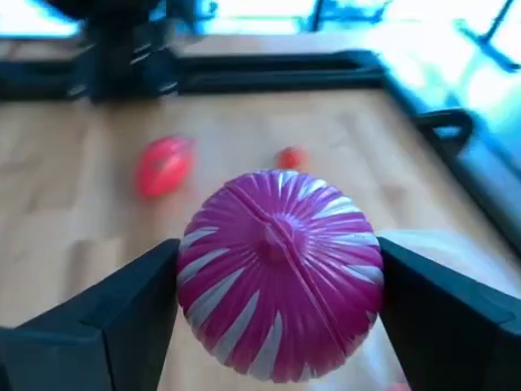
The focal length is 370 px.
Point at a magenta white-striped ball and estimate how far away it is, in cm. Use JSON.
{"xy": [280, 279], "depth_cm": 8.0}
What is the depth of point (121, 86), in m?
0.451
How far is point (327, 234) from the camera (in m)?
0.087
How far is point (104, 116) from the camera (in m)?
0.441
